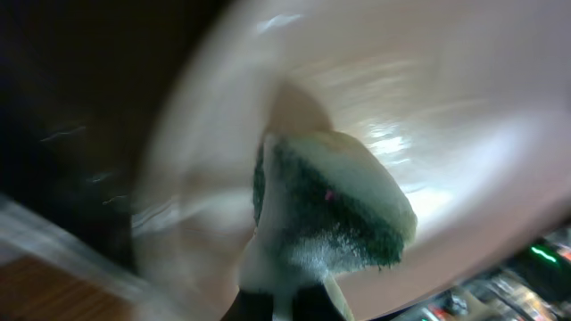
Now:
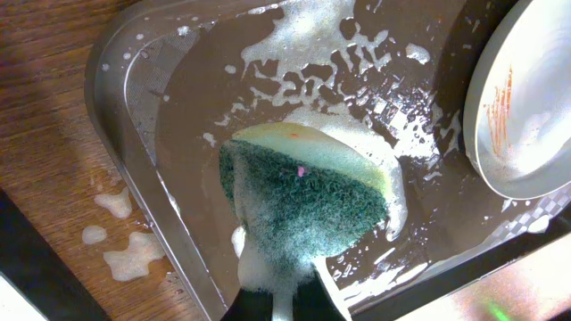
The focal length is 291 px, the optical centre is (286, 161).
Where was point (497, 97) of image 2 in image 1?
out of view
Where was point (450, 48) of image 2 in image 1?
out of view
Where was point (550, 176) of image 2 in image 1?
out of view
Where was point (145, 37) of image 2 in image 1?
out of view
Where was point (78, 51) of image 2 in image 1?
out of view
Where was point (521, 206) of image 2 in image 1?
out of view
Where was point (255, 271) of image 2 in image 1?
on the gripper
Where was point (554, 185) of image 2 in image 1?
out of view
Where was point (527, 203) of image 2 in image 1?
out of view
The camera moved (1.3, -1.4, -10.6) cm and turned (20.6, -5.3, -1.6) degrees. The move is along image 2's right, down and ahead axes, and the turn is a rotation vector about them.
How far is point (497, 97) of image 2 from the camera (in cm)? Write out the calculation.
In image 1: out of view, so can't triangulate
Depth by eye ~ 22.6 cm
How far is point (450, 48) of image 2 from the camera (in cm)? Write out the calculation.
In image 1: out of view, so can't triangulate
Depth by eye ~ 19.8 cm
